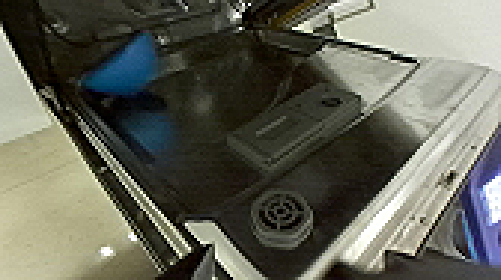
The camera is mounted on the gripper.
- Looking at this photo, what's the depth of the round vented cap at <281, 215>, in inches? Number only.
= 8.2
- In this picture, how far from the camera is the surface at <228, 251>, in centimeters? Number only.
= 20.5
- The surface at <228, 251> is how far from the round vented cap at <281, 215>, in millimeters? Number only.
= 49
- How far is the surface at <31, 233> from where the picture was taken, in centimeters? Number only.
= 69.0
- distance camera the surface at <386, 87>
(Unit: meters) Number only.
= 0.384
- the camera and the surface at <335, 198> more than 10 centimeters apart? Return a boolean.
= true
